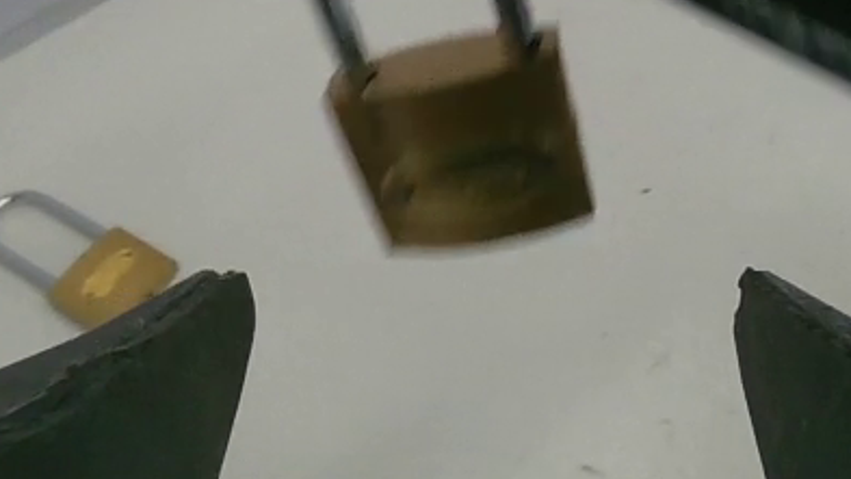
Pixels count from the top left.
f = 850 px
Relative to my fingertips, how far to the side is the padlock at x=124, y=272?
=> Around 20.9 cm left.
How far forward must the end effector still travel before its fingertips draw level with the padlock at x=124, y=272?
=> 18.4 cm more.
